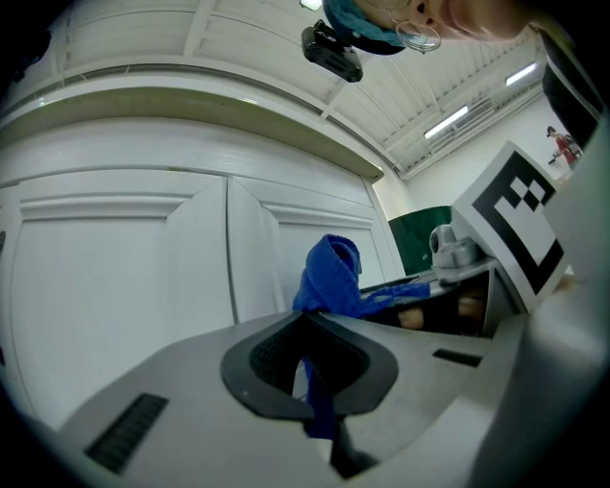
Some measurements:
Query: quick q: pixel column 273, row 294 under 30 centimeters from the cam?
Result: yes
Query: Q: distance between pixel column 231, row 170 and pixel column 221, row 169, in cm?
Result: My estimate is 1.2 centimeters.
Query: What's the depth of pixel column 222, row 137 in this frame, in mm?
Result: Somewhere near 146 millimeters.
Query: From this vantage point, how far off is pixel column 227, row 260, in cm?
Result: I'd estimate 11.0 centimeters.
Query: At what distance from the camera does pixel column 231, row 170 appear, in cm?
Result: Close to 14.0 centimeters.
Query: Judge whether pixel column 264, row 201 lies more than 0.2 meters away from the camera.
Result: no
